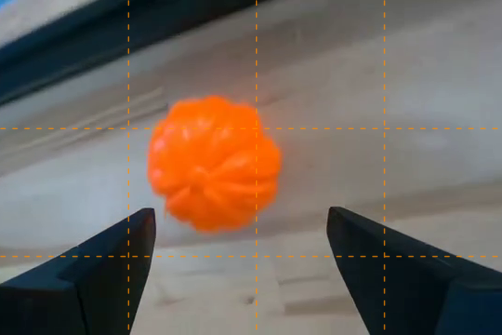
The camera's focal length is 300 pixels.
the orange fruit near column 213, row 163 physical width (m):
0.049
